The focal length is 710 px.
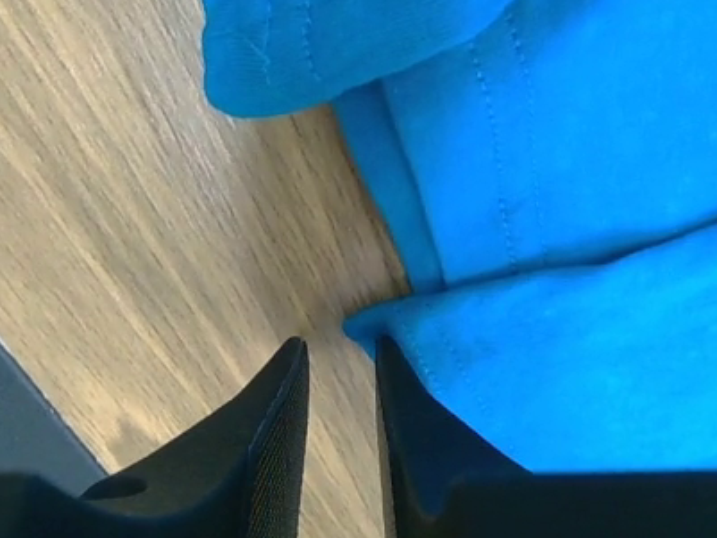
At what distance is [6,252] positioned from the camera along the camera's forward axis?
146mm

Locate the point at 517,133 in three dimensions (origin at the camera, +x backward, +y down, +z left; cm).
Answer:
(-11.8, -2.3, -2.7)

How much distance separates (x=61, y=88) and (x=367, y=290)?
0.068 m

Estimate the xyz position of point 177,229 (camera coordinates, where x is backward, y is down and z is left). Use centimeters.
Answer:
(-13.9, -0.8, 3.6)

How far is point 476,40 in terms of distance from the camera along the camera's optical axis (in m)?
0.108

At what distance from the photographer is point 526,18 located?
0.106 metres

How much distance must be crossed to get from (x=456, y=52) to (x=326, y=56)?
23 mm

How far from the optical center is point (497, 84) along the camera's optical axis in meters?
0.112

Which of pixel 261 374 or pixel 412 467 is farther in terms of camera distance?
pixel 261 374

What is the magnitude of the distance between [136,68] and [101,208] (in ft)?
0.102

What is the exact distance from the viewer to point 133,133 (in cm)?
12.7

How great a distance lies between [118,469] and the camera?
189mm

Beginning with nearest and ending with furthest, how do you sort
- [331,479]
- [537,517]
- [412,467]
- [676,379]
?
1. [537,517]
2. [412,467]
3. [676,379]
4. [331,479]

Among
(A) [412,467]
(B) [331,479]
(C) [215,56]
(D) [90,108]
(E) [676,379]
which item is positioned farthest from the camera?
(B) [331,479]

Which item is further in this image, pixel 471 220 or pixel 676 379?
pixel 676 379

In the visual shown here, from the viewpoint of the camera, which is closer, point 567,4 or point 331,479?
point 567,4

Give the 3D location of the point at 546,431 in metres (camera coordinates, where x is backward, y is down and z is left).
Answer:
(-0.163, 0.037, -0.043)

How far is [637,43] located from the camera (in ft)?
0.353

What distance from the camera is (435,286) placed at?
0.462ft

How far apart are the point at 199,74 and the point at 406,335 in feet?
0.213

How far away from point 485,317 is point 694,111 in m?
0.054

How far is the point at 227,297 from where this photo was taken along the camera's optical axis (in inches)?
5.88

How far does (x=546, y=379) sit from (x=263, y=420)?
73 millimetres
